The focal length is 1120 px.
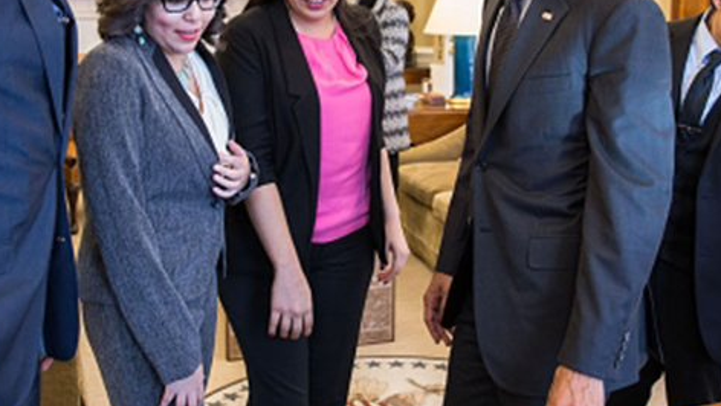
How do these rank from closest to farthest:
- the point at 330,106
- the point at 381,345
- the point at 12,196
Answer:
the point at 12,196, the point at 330,106, the point at 381,345

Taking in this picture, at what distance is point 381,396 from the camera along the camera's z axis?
4.50 meters

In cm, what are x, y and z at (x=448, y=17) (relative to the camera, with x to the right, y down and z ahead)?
(59, -124, 742)

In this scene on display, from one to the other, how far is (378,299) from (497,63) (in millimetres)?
2930

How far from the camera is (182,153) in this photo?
2.28 metres

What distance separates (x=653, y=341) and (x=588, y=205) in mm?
866

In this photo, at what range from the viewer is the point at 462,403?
8.02 ft

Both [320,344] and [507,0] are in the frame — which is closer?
[507,0]

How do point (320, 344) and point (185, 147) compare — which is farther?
point (320, 344)

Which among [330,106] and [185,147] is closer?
[185,147]

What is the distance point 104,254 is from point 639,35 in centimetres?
110

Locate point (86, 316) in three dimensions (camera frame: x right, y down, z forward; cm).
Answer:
(-55, 23, 235)

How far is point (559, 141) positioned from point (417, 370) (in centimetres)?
276

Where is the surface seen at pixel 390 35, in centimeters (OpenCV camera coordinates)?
(18, -102, 682)

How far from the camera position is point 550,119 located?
7.03 ft

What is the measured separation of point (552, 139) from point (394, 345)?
308 cm

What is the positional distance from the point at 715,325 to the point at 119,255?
1.43 m

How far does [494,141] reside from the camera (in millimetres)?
2268

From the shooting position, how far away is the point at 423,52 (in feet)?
36.6

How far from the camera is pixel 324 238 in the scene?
9.32 feet

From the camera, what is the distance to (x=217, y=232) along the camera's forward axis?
242 centimetres

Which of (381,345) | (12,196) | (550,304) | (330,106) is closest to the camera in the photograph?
(12,196)

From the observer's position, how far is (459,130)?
7383mm
